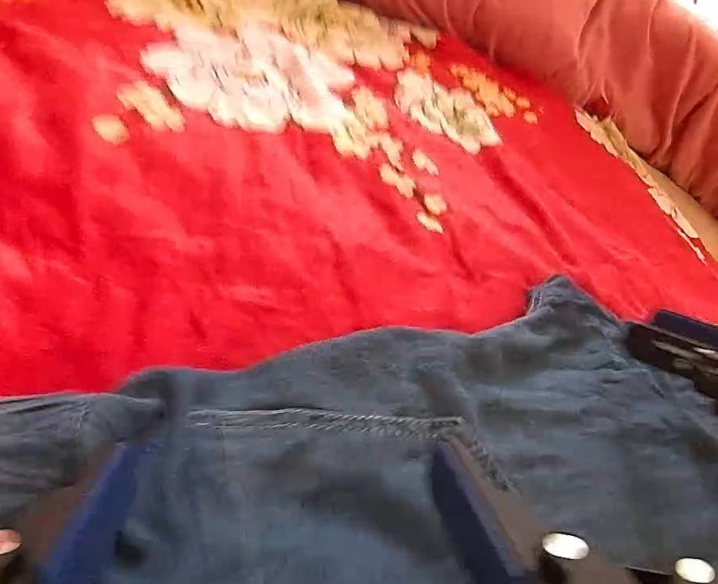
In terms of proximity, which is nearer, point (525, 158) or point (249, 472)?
point (249, 472)

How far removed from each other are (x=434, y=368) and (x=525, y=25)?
0.557 m

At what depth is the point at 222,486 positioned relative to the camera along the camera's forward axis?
4.89 inches

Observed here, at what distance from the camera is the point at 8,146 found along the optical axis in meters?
0.200

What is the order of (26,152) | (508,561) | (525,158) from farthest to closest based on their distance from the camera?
1. (525,158)
2. (26,152)
3. (508,561)

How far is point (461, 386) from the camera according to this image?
7.14 inches

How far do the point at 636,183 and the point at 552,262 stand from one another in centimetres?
32.1

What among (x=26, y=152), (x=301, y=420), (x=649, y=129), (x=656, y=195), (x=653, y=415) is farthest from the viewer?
(x=649, y=129)

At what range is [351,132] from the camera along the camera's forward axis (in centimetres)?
31.1

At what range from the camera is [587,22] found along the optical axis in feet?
1.944

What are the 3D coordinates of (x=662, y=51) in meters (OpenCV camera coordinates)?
(0.481, -0.370, 0.590)

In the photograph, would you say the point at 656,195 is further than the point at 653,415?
Yes

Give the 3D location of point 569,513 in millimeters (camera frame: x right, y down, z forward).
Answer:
(85, 82, 165)

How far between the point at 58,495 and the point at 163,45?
347 millimetres

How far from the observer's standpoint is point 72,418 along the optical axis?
96mm

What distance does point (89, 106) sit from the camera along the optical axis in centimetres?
24.1

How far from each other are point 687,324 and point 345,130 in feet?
0.828

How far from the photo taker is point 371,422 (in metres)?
0.159

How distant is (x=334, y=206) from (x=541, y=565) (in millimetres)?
206

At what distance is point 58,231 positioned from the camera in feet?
0.593

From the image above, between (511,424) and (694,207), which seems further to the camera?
(694,207)

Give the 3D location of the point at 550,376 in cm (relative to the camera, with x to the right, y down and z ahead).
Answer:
(8.6, 3.6, 20.6)

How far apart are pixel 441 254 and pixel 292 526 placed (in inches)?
6.58
